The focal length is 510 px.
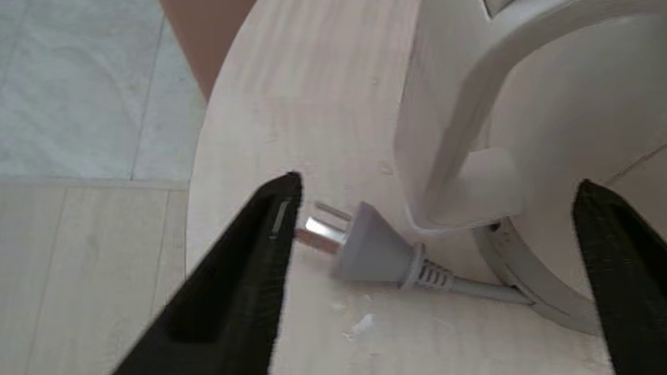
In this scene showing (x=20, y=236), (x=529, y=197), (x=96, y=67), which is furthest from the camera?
(x=96, y=67)

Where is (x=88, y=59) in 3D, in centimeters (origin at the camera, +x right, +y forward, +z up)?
(-54.1, 124.1, 28.4)

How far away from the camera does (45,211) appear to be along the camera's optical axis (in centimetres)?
110.6

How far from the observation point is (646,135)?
126mm

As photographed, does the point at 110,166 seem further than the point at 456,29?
Yes

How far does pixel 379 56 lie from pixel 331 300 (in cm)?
14.1

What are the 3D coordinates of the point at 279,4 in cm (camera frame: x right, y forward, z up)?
(-3.0, 31.3, 10.7)

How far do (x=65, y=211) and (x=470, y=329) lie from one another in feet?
3.456

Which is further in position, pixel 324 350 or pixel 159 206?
pixel 159 206

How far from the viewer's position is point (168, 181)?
1.125m

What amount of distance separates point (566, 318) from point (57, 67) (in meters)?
1.274

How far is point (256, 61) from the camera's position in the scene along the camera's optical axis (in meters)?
0.299

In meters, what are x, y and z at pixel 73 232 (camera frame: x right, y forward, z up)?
(-0.512, 1.089, -0.092)

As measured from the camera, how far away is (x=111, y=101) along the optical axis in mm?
1199

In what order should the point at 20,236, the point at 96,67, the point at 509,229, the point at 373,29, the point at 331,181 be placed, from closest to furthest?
the point at 509,229 → the point at 331,181 → the point at 373,29 → the point at 20,236 → the point at 96,67

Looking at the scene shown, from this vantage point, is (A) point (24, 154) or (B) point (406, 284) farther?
(A) point (24, 154)

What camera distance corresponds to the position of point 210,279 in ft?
0.307

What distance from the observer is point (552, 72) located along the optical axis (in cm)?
15.2

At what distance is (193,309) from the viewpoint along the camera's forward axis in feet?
0.291

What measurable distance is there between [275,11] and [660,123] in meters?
0.238

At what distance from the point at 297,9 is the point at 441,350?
20.8cm

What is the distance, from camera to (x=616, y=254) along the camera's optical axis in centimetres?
9.6

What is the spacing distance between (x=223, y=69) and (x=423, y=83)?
0.617 ft
